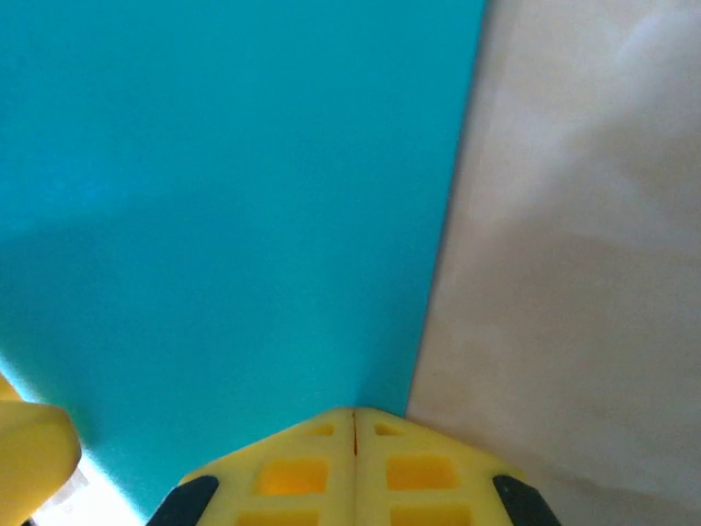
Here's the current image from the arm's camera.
measured depth of pixel (444, 304) (inches): 3.0
pixel (184, 283) distance from lens (inches): 3.7
pixel (408, 128) z distance from camera (inches): 2.7
pixel (410, 159) camera distance (inches): 2.7
pixel (151, 233) camera depth (inches): 3.5
